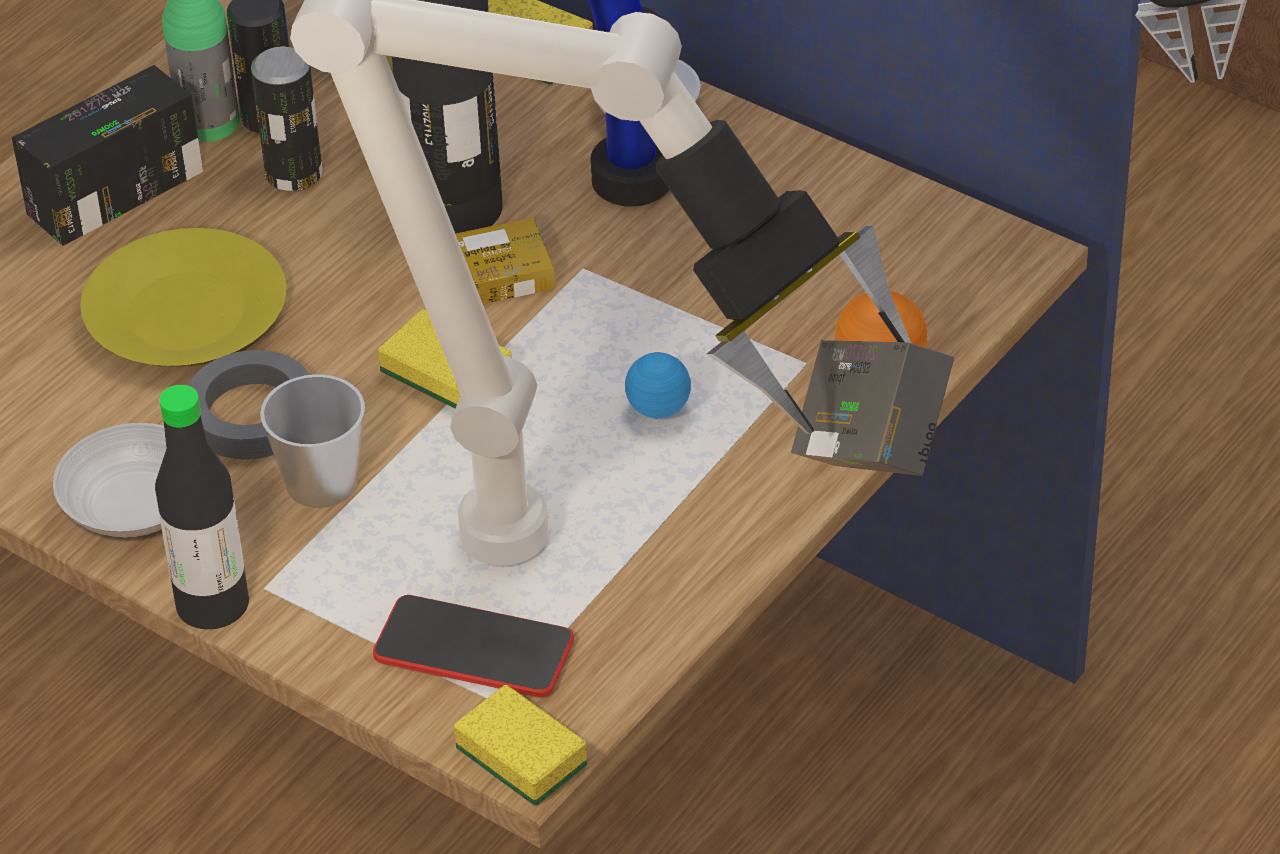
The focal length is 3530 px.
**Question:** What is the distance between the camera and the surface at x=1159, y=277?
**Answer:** About 13.3 feet from the camera.

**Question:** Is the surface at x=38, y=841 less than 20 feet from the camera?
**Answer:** Yes.

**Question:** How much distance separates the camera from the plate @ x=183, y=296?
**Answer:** The plate @ x=183, y=296 sits about 10.3 feet away.

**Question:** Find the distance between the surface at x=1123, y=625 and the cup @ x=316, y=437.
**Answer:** Looks like 3.4 feet.

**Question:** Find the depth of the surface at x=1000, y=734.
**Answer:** Looks like 11.7 feet.

